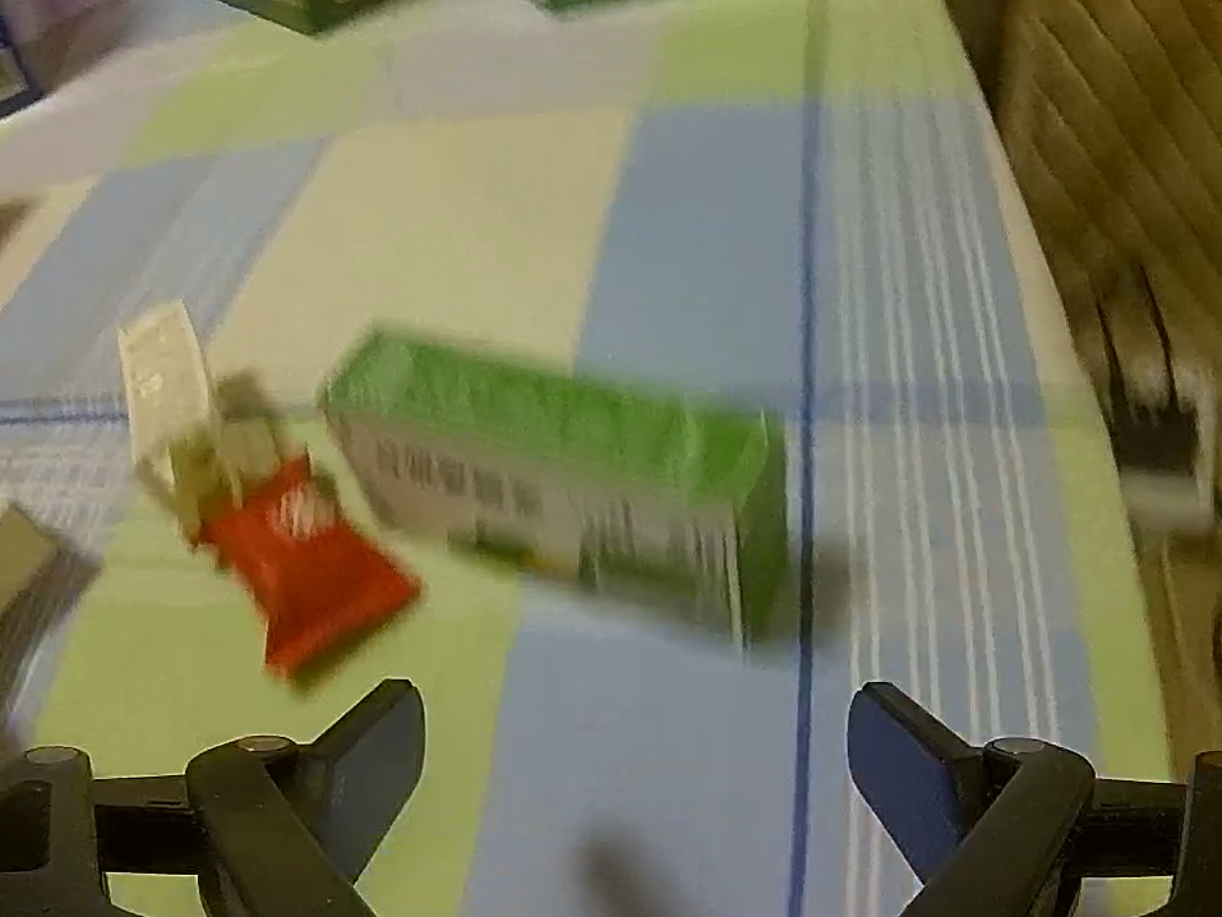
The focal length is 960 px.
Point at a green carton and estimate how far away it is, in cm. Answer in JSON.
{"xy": [640, 494], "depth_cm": 21.0}
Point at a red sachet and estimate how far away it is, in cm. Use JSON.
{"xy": [321, 588], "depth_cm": 25.0}
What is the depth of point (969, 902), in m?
0.07
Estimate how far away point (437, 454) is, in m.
0.23
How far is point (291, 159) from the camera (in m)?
0.42
